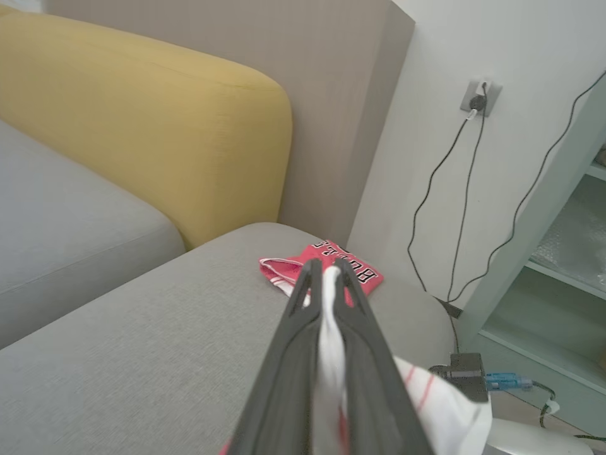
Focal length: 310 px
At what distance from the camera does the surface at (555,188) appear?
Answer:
The camera is 68.4 centimeters from the surface at (555,188).
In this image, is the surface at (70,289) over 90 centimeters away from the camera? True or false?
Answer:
False.
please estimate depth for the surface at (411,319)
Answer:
About 57.4 centimeters.
